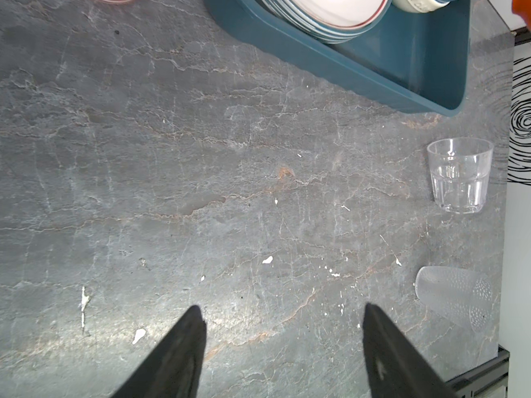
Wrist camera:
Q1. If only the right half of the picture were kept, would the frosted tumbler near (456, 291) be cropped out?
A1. no

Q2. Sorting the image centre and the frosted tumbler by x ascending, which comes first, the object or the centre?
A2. the centre

